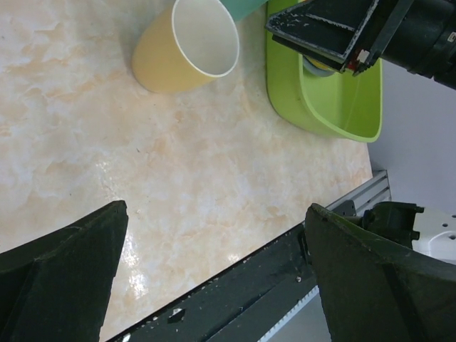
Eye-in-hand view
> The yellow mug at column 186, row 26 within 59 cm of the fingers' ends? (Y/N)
Y
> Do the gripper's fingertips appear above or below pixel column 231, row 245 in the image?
above
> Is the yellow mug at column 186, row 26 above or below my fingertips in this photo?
above
